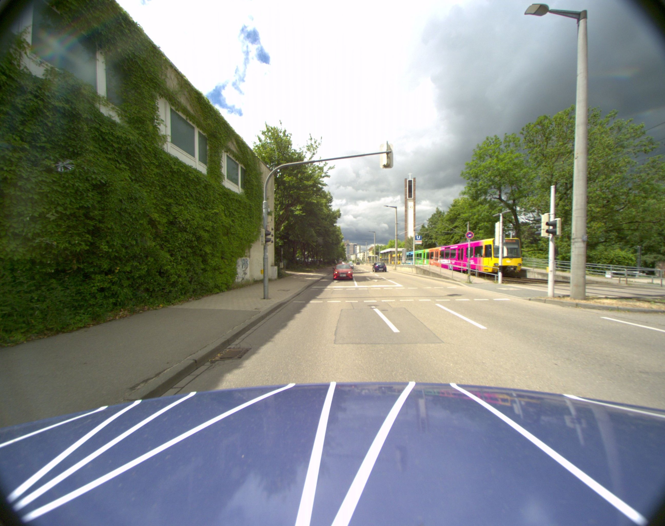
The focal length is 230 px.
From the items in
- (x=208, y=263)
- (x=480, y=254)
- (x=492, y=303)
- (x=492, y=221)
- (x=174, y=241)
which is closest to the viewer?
(x=174, y=241)

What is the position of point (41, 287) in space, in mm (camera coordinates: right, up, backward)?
(-5932, -450, -4736)

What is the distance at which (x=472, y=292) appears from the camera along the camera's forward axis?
11.5 meters

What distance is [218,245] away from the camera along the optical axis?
1021 centimetres

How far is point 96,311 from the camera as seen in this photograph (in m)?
5.39

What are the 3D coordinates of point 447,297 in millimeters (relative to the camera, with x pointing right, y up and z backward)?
(5053, -1414, -10424)

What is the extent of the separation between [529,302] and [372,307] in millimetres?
5807

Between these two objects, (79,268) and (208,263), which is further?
(208,263)

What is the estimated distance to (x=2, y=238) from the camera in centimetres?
415

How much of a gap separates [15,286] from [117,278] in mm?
1696

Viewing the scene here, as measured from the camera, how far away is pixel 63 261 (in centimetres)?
480

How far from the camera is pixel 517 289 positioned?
12093 millimetres

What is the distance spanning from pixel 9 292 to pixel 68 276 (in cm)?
79

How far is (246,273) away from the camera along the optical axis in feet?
46.8

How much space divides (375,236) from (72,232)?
6106cm

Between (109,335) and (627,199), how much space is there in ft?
124

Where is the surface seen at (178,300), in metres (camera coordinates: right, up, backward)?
(-5.38, -1.19, -8.09)

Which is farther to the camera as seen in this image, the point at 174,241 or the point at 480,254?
the point at 480,254

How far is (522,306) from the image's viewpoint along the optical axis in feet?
26.8

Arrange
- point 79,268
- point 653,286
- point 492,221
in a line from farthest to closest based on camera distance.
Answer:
point 492,221 → point 653,286 → point 79,268

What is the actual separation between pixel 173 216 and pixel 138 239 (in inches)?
82.8

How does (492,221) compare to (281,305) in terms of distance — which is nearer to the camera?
(281,305)

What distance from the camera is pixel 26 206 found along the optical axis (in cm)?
435
